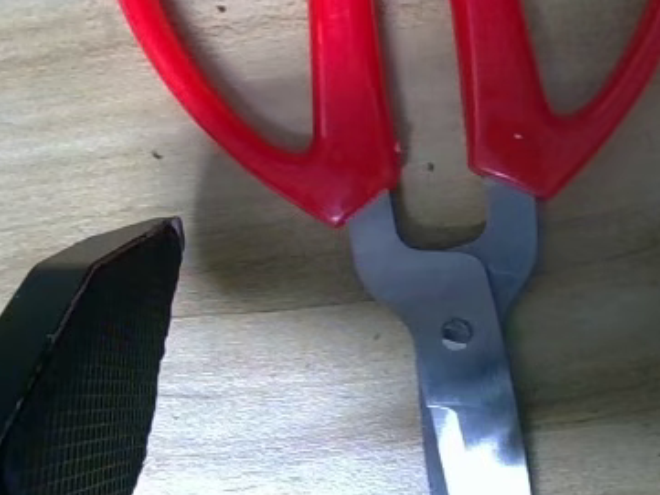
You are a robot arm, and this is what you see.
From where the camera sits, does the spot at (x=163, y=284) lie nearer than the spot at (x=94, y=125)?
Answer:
yes
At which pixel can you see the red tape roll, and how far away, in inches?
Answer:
I'd need a view that shows the red tape roll, and this one doesn't.
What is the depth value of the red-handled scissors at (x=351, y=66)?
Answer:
Roughly 4.2 inches from the viewpoint.
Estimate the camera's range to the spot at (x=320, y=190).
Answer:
4.2 inches or so.
